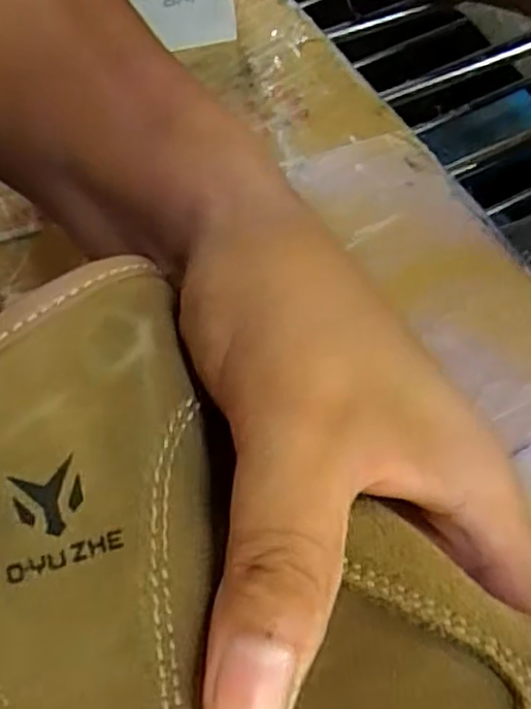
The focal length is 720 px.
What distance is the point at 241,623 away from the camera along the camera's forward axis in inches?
4.98

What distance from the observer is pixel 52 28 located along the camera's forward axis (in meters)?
0.23

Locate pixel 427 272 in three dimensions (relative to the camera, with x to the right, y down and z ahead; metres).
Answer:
(0.077, -0.039, 0.340)

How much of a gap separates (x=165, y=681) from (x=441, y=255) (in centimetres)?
25.7

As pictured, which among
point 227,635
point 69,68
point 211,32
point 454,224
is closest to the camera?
point 227,635

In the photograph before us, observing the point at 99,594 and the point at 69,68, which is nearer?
the point at 99,594

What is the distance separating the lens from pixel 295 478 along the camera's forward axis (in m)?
0.13

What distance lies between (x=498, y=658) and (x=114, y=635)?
6.7 centimetres

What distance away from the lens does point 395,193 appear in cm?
36.0

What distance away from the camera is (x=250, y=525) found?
0.423 feet

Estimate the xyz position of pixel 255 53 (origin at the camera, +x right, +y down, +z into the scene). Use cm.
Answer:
(-0.6, -18.0, 41.7)

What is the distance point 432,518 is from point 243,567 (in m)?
0.05

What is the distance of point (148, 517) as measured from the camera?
0.14 m

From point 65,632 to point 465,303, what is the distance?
243mm

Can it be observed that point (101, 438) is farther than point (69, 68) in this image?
No

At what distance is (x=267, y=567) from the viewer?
0.13 metres

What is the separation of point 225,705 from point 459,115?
83.8cm

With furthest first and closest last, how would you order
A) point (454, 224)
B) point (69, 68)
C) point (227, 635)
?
1. point (454, 224)
2. point (69, 68)
3. point (227, 635)

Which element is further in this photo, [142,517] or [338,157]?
[338,157]

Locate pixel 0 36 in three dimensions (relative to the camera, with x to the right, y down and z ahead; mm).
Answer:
(-89, -107, 236)

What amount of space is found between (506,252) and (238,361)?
24.4 cm

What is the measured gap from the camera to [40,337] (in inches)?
6.06

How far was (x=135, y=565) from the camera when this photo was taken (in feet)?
0.46
